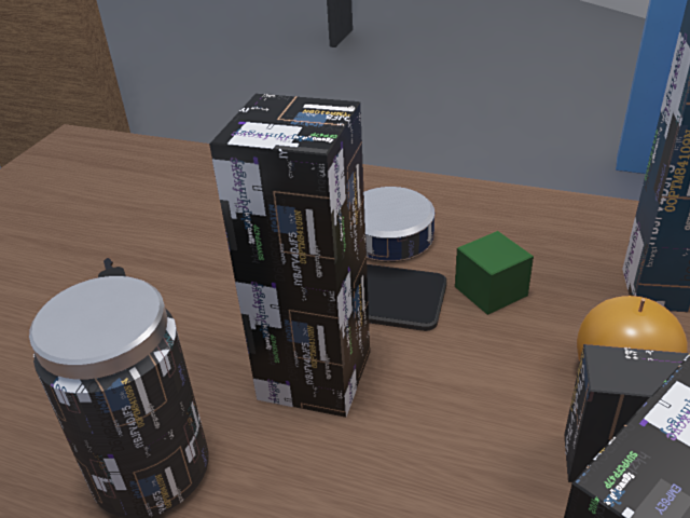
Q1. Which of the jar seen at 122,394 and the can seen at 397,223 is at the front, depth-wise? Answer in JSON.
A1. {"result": "jar"}

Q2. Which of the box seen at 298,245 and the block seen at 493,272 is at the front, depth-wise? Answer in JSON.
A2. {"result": "box"}

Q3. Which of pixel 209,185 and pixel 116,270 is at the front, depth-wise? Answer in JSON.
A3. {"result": "pixel 116,270"}

